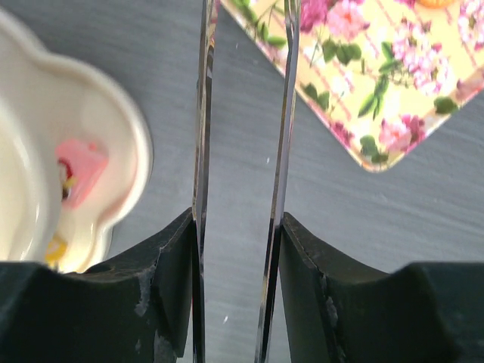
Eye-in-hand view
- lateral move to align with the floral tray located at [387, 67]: 13 cm right
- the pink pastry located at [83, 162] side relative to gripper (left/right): left
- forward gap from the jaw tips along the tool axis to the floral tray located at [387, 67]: 17 cm
